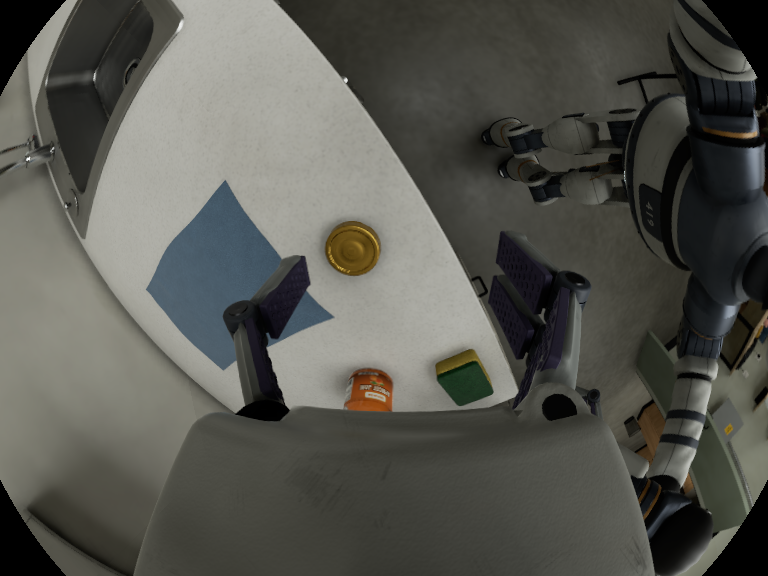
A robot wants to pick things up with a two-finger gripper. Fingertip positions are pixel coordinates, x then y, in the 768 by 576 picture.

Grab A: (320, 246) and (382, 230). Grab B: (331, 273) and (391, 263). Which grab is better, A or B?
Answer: A

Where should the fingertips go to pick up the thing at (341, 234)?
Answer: [[320, 233], [386, 260]]

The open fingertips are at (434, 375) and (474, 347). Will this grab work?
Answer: Yes

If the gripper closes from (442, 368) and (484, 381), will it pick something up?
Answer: No

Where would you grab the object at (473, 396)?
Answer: [[433, 375], [484, 355]]

